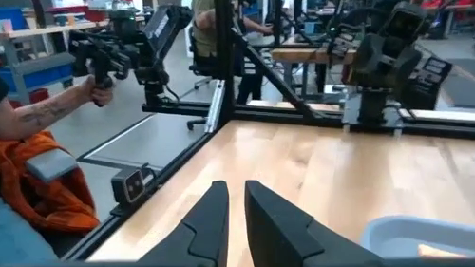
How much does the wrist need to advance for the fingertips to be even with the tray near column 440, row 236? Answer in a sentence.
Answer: Counting only the direction the gripper points, the tray near column 440, row 236 is ahead of the jaw tips by 22.0 cm.
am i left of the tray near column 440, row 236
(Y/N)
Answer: Y
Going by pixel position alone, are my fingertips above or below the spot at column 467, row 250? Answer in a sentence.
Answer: The fingertips appear above the spot at column 467, row 250 in the photo.
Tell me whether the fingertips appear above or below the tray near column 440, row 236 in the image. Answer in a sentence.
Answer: In the image, the fingertips are above the tray near column 440, row 236.
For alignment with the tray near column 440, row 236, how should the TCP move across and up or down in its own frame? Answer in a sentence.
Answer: In the end effector's frame, pointing the fingers straight at the tray near column 440, row 236 calls for a shift of 27.4 cm to the right and 18.6 cm down.
